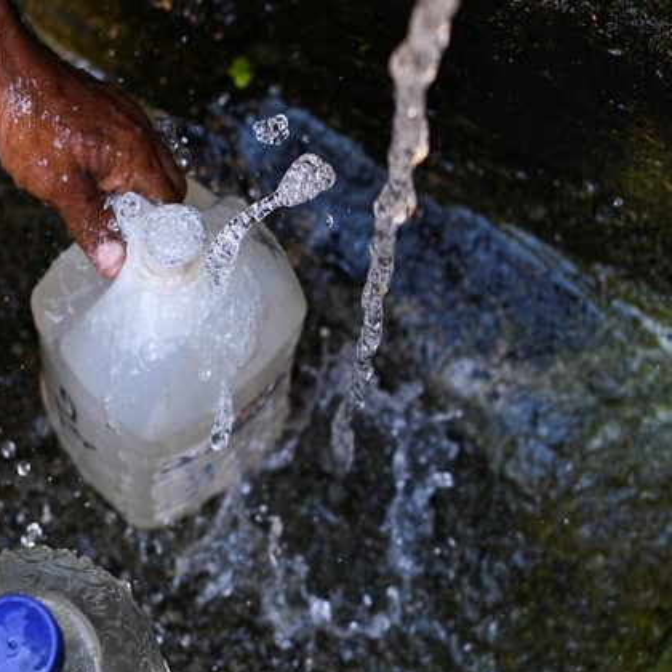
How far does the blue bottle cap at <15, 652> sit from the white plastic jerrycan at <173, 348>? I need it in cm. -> That's roughly 20.3 cm.
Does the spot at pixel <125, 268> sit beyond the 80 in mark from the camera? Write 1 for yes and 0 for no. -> 0
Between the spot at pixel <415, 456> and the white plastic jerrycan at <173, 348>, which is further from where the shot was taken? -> It would be the spot at pixel <415, 456>.
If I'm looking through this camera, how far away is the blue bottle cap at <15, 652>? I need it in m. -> 0.982 m.
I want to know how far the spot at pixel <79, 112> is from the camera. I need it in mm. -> That's 1112 mm.
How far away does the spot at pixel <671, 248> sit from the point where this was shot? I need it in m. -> It's roughly 1.246 m from the lens.
